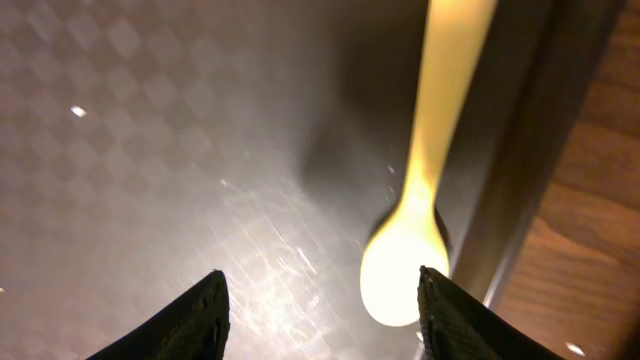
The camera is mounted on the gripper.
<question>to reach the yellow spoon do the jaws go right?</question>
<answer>yes</answer>
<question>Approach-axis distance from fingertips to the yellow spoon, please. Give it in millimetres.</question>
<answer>38</answer>
